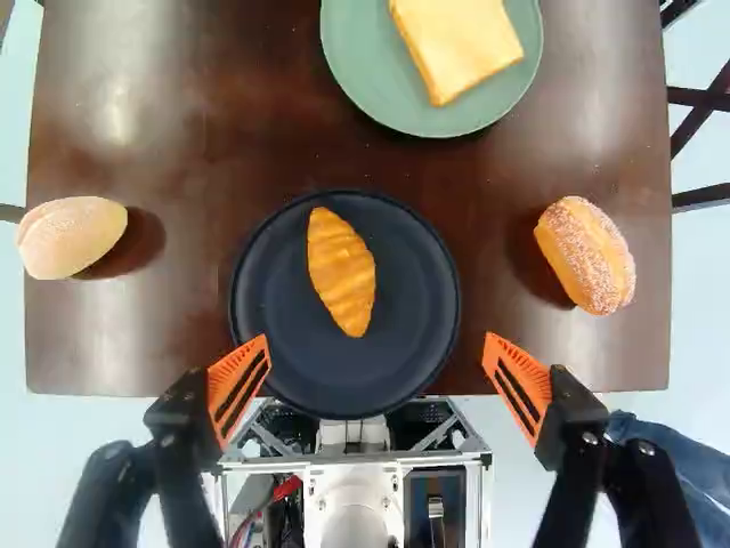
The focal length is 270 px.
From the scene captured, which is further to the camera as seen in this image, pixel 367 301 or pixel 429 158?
pixel 429 158

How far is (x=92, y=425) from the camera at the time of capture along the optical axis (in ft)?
3.365

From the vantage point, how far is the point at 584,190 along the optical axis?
0.335 m

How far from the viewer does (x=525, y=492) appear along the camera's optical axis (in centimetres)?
108.9

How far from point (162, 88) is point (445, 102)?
1.082ft

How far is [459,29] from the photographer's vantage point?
0.294 meters

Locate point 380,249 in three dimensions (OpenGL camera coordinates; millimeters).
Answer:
(5, 42, -321)

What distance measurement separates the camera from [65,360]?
311 millimetres

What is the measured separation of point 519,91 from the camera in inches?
12.26

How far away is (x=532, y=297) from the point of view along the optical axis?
334 mm

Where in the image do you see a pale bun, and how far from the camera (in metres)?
[71, 236], 0.263 metres

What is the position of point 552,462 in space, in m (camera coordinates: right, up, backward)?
(0.072, -0.072, -0.110)

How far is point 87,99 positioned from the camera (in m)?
0.308

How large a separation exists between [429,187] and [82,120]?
16.45 inches

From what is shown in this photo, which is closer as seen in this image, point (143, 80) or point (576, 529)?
point (576, 529)

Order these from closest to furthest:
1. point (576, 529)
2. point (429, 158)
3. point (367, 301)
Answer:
1. point (576, 529)
2. point (367, 301)
3. point (429, 158)

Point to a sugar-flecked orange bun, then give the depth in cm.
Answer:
(585, 254), 27.8 cm

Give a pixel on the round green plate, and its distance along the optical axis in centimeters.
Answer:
(356, 80), 31.1 centimeters

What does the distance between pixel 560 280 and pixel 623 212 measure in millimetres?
125

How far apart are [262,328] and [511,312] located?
296mm

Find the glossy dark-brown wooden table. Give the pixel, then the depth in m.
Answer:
(171, 308), 0.317 m
